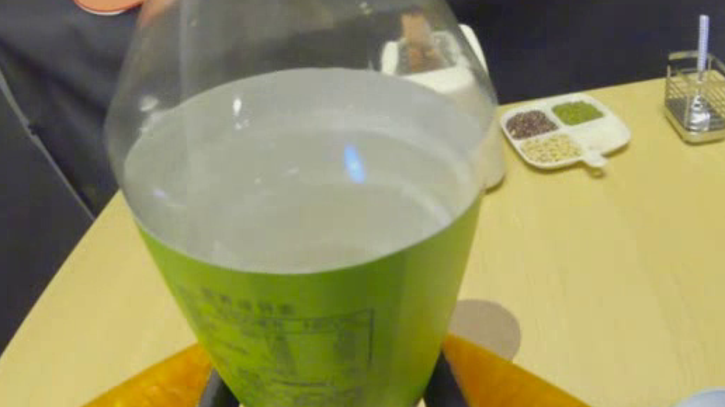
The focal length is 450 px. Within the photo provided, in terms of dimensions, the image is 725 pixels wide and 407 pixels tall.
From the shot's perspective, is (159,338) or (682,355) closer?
(682,355)

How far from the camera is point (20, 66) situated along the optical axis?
2.449ft

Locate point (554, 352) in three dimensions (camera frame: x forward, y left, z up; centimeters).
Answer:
(33.9, -16.2, -14.8)

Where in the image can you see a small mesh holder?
[699,97]

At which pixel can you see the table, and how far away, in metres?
(687,263), 0.358 metres

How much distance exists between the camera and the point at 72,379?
411 mm

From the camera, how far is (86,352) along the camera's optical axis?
45.3cm

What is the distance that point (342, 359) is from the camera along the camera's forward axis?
80mm

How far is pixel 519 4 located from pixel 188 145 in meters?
0.723

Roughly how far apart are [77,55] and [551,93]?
92.2 cm

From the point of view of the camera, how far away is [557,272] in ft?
1.341

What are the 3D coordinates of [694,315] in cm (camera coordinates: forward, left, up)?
(31.2, -29.9, -12.4)

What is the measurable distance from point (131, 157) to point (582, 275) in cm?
42.5

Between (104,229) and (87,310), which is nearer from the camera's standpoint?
(87,310)

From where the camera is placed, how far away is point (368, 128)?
60 millimetres

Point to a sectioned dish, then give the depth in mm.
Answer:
(564, 132), 552 mm

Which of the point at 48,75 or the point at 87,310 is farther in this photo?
the point at 48,75

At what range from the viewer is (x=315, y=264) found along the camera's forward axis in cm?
6.2

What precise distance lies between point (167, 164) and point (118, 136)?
1.2 cm

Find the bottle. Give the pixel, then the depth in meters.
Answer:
[301,108], 0.058 meters

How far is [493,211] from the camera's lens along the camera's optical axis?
1.665ft
